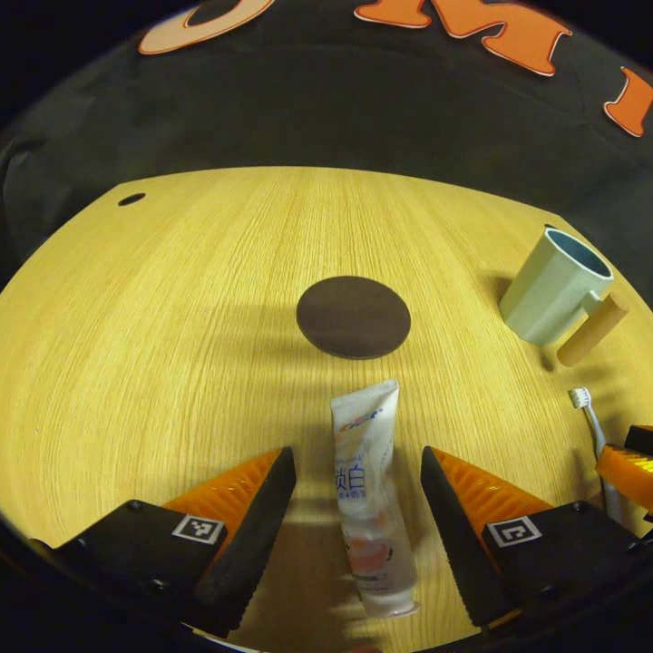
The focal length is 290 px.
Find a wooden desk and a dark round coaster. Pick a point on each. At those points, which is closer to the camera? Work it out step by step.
Wooden desk: at (159, 308), depth ≈ 18.9 cm
Dark round coaster: at (353, 316), depth ≈ 21.4 cm
Compare the depths: 18.9 < 21.4
Answer: wooden desk
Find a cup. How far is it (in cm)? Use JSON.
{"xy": [550, 285], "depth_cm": 18.9}
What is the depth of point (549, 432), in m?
0.17
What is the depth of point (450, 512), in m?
0.09
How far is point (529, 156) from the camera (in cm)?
40.1
